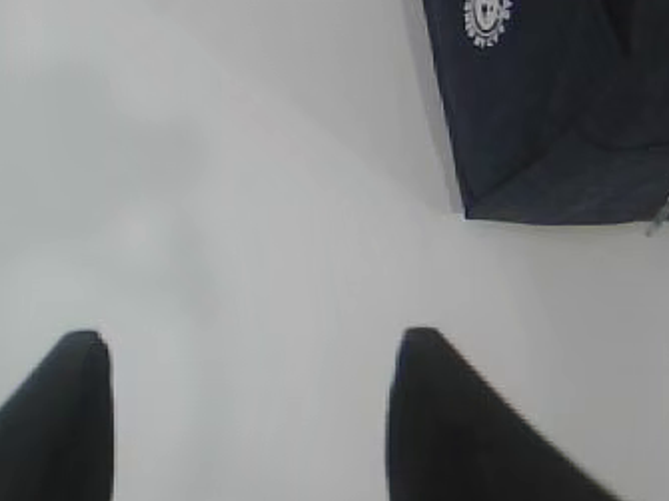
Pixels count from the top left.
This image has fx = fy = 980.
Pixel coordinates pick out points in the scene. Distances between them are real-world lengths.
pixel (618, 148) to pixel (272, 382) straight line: 0.156 meters.
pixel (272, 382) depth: 0.393 meters.
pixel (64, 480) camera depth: 0.093 meters.
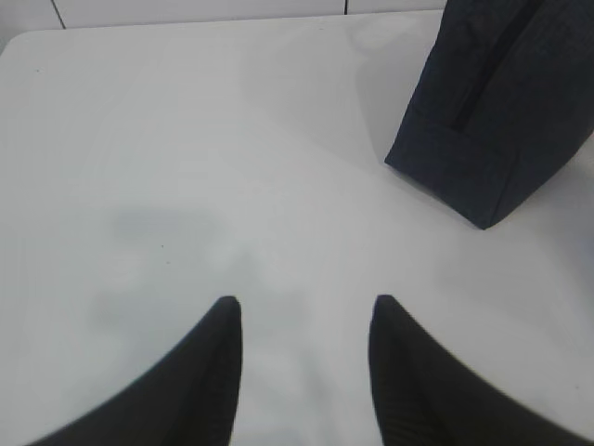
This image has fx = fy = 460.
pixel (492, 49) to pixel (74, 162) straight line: 0.411 meters.
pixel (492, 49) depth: 0.344 meters.
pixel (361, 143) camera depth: 0.502 meters.
